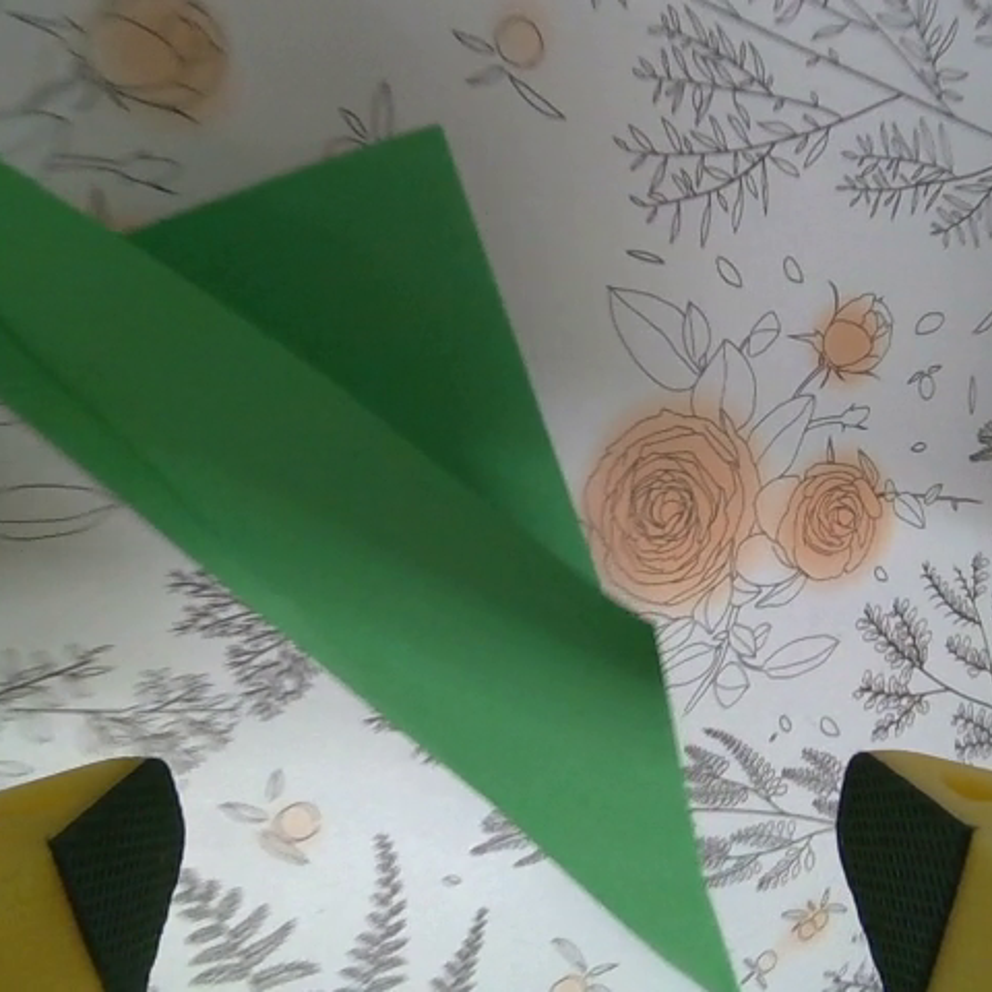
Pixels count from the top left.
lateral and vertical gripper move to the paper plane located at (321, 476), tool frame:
2.8 cm left, then 2.2 cm up.
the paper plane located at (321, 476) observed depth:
12.1 cm.
